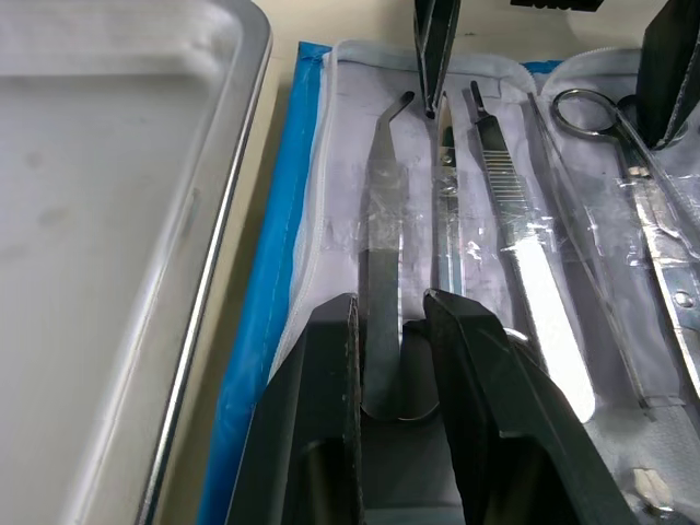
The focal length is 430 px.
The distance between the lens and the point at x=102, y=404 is 4.2in.
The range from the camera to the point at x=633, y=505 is 3.4in.
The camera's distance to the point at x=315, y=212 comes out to 4.7in.
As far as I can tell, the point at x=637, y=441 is 3.7in from the camera.
